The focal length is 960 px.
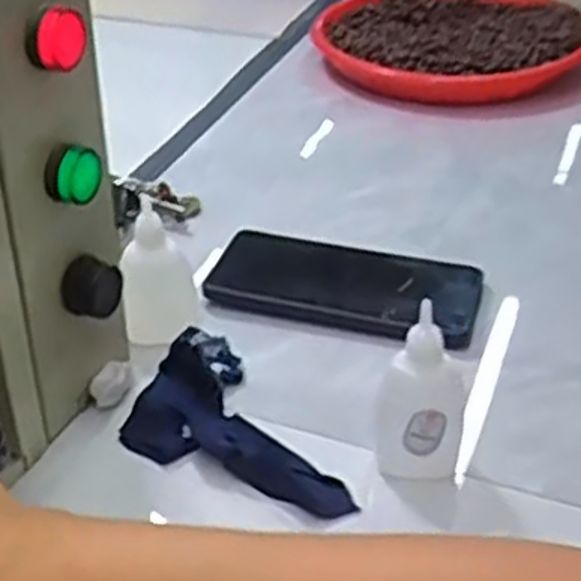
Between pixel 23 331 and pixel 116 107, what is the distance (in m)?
0.734

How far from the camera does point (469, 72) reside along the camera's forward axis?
83.6cm

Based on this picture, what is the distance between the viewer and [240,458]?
0.483 m

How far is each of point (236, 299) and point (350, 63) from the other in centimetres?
37.7

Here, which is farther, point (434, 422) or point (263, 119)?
point (263, 119)

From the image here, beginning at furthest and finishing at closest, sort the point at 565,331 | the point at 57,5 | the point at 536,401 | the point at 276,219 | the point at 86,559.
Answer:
the point at 276,219 > the point at 565,331 > the point at 536,401 > the point at 57,5 > the point at 86,559

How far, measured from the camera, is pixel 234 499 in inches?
18.79

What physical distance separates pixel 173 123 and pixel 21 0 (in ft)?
2.460

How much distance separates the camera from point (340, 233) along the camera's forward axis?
70.8 cm

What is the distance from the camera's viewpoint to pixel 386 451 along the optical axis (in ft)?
1.575

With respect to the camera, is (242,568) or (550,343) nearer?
(242,568)

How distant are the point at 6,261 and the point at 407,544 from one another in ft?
0.743

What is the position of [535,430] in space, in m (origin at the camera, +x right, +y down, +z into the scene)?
(0.126, 0.072, 0.514)

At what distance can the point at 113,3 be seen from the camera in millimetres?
1377

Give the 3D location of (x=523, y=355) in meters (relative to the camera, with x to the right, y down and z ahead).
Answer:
(0.134, 0.037, 0.572)

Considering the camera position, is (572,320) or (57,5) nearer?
(57,5)

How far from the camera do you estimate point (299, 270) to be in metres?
0.615

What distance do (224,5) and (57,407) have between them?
0.877m

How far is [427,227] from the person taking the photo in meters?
0.691

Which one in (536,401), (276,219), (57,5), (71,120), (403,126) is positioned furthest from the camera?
(403,126)

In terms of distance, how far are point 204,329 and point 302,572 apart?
282mm

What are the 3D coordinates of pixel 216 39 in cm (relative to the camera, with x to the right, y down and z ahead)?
(-8.0, -27.3, 103.4)

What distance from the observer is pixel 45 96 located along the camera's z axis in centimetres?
43.3
